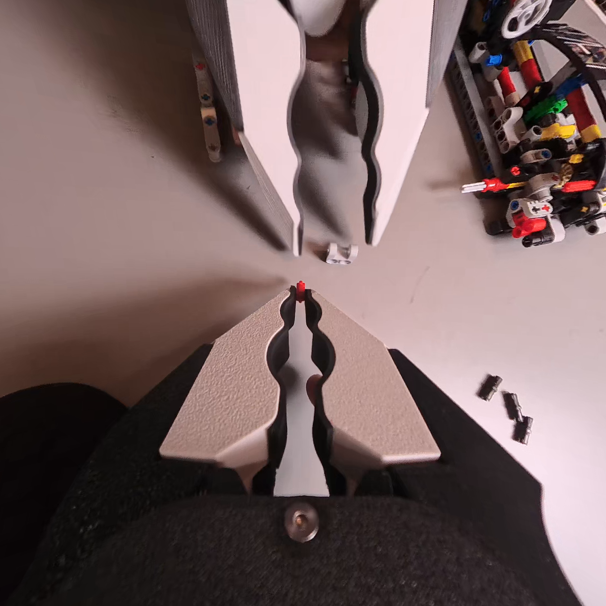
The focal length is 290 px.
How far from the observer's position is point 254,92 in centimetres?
11.7

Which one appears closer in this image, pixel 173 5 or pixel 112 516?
pixel 112 516

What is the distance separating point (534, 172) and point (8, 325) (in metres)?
0.303

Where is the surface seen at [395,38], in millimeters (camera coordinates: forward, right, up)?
(113, 34, 97)

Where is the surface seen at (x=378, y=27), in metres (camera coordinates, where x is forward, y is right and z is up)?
(0.111, 0.027, 0.099)

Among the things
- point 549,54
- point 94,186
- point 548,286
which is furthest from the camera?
point 549,54

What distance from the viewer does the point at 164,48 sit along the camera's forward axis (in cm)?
19.6

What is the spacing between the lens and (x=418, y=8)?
0.109 m

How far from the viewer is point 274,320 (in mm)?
107

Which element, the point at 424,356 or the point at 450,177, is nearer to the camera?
the point at 424,356

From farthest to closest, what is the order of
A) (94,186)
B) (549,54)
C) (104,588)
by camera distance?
1. (549,54)
2. (94,186)
3. (104,588)

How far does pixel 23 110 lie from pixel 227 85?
0.149 meters

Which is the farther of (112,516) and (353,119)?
(353,119)

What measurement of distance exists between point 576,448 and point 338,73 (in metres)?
0.285

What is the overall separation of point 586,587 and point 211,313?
0.850 feet

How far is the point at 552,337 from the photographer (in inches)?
7.28

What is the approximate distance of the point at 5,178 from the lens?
0.542ft

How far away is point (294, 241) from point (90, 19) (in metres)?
0.198

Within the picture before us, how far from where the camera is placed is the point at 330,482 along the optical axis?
149 mm

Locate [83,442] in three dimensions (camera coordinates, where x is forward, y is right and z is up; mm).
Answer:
(127, -98, -63)

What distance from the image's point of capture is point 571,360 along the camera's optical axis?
183 mm

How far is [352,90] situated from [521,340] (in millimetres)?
199

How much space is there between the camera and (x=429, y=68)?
119 millimetres
